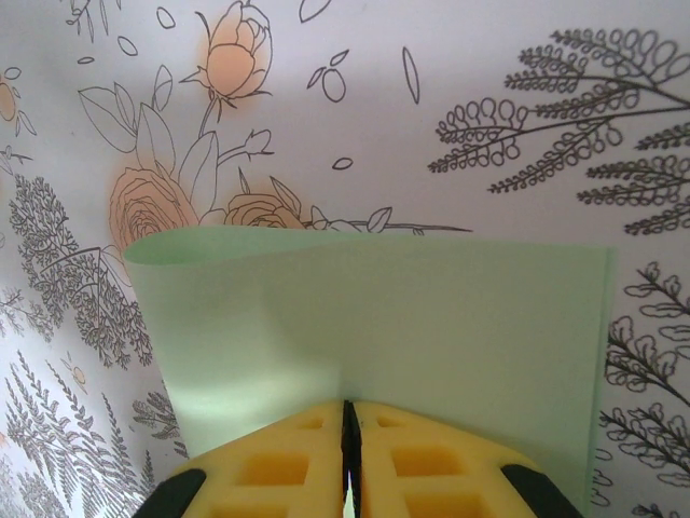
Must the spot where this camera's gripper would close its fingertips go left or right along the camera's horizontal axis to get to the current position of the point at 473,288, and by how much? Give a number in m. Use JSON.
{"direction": "right", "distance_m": 0.020}

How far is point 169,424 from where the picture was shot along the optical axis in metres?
0.14

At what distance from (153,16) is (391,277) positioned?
0.08 metres

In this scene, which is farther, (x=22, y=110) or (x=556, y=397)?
(x=22, y=110)

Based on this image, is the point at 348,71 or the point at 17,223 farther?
the point at 17,223

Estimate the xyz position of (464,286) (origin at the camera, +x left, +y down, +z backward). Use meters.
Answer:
(-0.019, 0.005, -0.071)

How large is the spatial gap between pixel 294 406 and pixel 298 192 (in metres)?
0.05

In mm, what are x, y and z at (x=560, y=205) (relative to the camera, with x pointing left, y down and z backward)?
(-30, -8, -60)

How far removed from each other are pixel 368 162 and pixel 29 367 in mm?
206

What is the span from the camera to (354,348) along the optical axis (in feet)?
0.28

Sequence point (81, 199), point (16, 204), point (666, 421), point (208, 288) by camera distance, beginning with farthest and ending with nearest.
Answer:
1. point (16, 204)
2. point (81, 199)
3. point (208, 288)
4. point (666, 421)

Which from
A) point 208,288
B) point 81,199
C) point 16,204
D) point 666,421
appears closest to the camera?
point 666,421

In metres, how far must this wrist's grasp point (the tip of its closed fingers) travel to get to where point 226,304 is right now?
0.04

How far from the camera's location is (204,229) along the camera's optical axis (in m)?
0.10

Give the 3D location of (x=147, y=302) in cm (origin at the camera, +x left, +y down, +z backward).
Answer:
(5.4, 1.2, -11.3)

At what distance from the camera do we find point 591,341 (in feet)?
0.21

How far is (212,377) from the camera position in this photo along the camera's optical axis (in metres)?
0.11

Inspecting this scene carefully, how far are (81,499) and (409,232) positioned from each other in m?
0.23

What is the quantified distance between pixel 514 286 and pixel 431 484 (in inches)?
1.26

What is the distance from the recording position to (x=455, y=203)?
6.8 cm

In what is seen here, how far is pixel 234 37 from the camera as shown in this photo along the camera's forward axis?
0.268ft

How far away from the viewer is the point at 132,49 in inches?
3.86

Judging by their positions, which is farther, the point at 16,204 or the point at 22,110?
the point at 16,204

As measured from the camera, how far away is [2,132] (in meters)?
0.14

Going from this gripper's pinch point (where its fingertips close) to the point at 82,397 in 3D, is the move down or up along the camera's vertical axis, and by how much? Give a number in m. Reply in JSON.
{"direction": "down", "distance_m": 0.022}

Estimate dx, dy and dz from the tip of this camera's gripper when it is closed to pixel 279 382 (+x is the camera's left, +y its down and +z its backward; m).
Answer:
(0.017, -0.007, -0.005)

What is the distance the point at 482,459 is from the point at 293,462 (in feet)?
0.10
